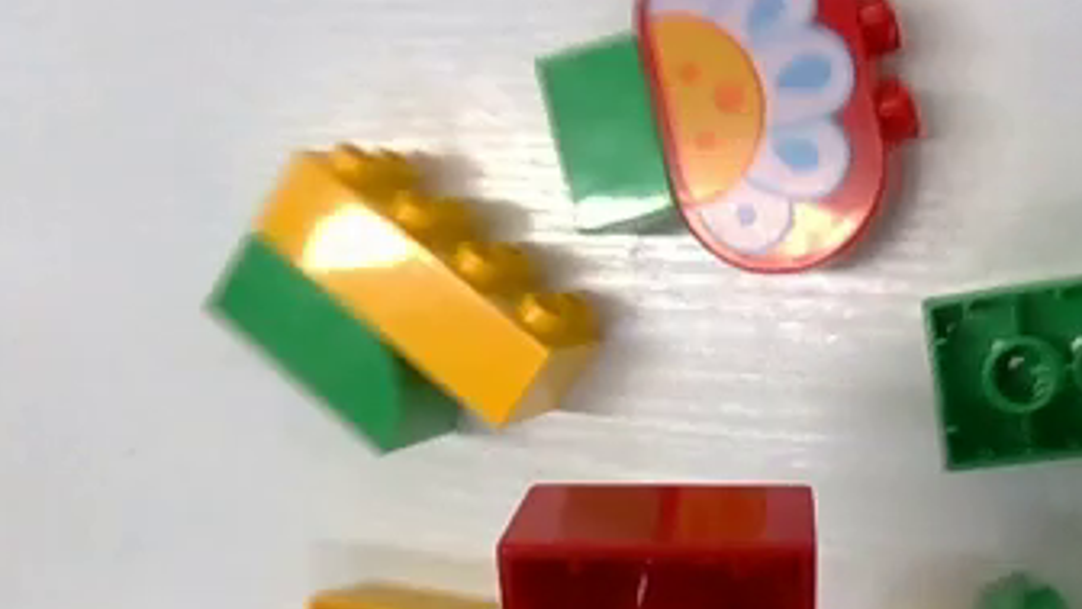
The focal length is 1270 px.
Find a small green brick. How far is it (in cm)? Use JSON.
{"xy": [284, 314], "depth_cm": 24.6}
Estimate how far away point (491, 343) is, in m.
0.237
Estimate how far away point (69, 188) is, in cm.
28.7
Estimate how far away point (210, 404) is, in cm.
28.8
